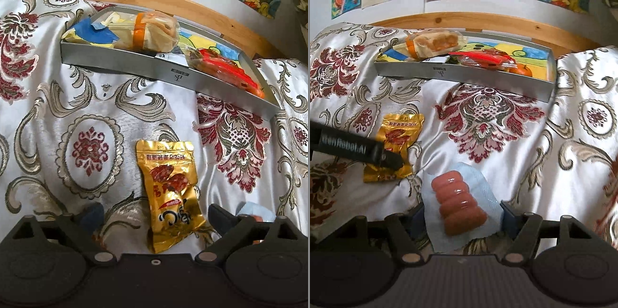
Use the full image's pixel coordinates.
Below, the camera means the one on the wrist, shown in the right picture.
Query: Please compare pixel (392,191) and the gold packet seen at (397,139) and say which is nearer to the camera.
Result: Pixel (392,191)
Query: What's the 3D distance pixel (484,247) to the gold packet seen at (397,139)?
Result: 16.5 centimeters
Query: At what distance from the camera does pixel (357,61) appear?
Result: 29.2 centimeters
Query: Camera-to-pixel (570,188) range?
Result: 14.7 centimeters
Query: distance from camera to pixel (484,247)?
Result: 11.4 centimeters
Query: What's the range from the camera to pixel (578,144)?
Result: 17.8 centimeters
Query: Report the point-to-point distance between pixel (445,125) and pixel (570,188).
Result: 16.6 centimeters
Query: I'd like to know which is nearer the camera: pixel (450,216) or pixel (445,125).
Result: Pixel (450,216)
